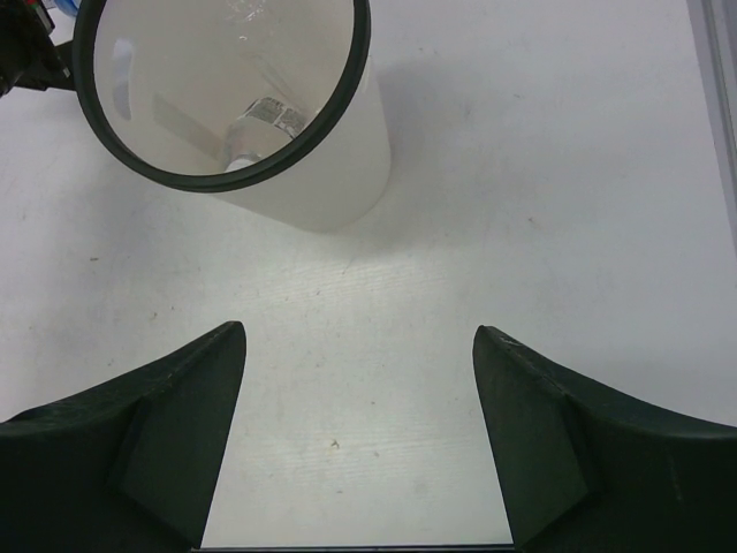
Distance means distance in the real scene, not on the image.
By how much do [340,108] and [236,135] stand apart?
0.506ft

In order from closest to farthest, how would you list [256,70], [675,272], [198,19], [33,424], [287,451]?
1. [33,424]
2. [198,19]
3. [256,70]
4. [675,272]
5. [287,451]

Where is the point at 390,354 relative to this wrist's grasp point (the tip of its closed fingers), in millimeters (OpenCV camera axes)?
(29, 66, 335)

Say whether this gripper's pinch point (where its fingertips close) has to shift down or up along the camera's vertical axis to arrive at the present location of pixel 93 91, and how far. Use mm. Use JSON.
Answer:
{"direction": "up", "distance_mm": 139}

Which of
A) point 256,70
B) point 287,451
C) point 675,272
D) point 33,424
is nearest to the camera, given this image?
point 33,424

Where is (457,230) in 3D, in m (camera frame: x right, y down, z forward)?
(0.098, -0.047, 0.483)

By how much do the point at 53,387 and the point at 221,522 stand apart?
0.27 m

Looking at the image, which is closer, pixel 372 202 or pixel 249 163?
pixel 249 163

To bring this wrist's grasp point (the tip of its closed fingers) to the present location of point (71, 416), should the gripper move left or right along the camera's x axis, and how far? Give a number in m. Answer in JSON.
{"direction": "left", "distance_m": 0.044}

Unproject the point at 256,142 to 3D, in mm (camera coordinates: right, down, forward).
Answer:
(-92, -111, 377)

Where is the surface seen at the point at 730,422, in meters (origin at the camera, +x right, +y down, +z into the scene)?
(0.341, 0.138, 0.419)

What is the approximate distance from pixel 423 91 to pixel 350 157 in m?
0.22

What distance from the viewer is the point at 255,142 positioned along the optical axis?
1.239 ft

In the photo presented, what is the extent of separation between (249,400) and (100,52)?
1.182ft

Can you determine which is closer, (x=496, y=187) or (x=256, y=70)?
(x=256, y=70)

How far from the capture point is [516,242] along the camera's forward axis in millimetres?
471

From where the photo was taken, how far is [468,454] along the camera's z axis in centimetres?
46.1

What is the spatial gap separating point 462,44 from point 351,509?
0.52 metres

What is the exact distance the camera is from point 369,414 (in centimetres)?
48.3

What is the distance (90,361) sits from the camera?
1.807ft

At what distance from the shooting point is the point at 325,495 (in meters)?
0.48

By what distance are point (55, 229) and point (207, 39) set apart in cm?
37.7

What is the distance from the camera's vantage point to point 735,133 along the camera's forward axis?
0.44 metres

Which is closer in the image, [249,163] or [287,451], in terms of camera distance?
[249,163]

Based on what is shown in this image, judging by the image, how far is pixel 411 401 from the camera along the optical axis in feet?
1.56

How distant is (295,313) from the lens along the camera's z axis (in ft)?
1.67

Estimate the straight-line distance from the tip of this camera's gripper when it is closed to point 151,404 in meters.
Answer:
0.08
